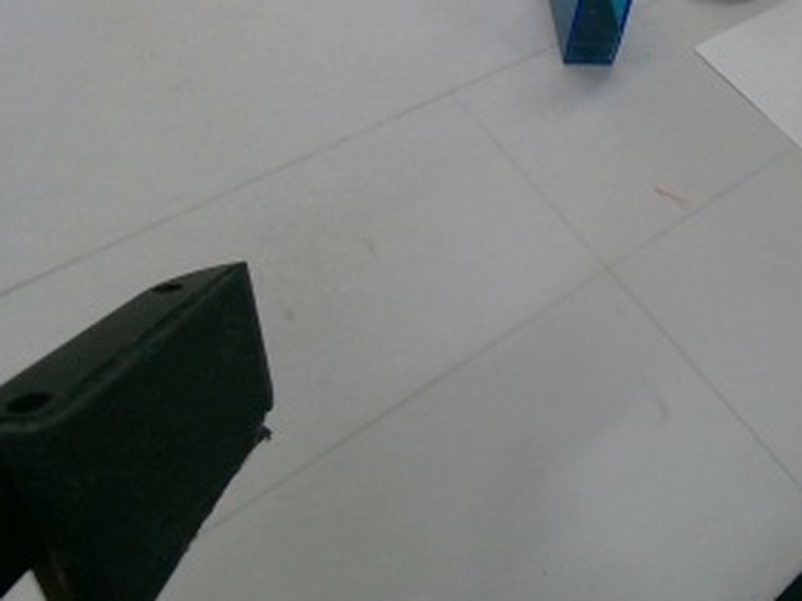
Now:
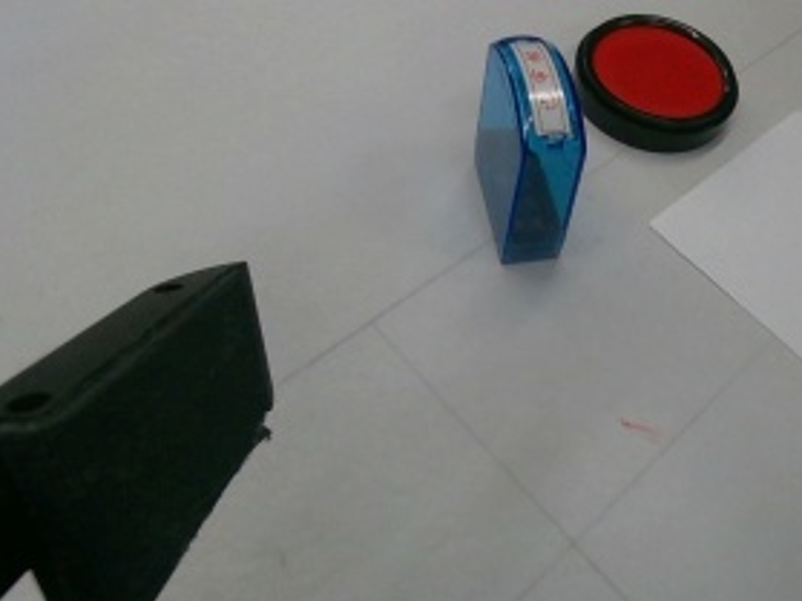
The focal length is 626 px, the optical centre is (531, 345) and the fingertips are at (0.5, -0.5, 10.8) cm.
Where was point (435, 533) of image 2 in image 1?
[495, 246]
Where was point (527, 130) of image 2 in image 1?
out of view
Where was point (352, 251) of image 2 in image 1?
[436, 38]
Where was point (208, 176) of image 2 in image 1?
out of view
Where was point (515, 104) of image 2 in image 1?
out of view
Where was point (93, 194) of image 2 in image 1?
out of view
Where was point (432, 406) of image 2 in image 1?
[498, 158]
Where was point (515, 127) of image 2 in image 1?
out of view
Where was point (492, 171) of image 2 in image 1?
out of view
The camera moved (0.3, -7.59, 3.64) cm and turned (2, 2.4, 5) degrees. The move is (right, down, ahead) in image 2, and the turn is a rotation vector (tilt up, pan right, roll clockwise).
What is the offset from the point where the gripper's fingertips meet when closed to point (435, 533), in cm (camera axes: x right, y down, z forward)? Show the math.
In image 1: (495, 246)
Lens distortion: small
With the camera's turn undone = (495, 246) rotated by (-2, -2.4, -5) degrees = (461, 273)
Disparity in y = 273 - 533 = -260 px
Pixels from centre = 273 - 345 = -72 px
Depth = (focal length * move down - pixels from centre * move ahead) / disparity = (626 * (-7.59) - (-72) * 3.64) / (-260) = (-4751.34 - (-262.08)) / (-260) = -4489.26 / (-260) = 17.3 cm
Right of the camera = (x - centre x) * depth / focal length = (435 - 531) * 17.3 / 626 = -2.7 cm
Down from the camera = (y - centre y) * depth / focal length = (533 - 345) * 17.3 / 626 = 5.2 cm
Offset = (right, down, depth) - fingertips = (-2.7, 5.2, 17.3) - (0.5, -0.5, 10.8) = (-3.2, 5.7, 6.5) cm
Between the fingers? no
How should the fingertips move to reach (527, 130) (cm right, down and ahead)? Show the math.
In image 1: out of view, so can't triangulate
Depth ~ 18.1 cm
Right of the camera = (x - centre x) * depth / focal length = (527 - 531) * 18.1 / 626 = -0.1 cm
Down from the camera = (y - centre y) * depth / focal length = (130 - 345) * 18.1 / 626 = -6.2 cm
Offset = (right, down, depth) - fingertips = (-0.1, -6.2, 18.1) - (0.5, -0.5, 10.8) = (-0.6, -5.7, 7.3) cm
Between the fingers? no
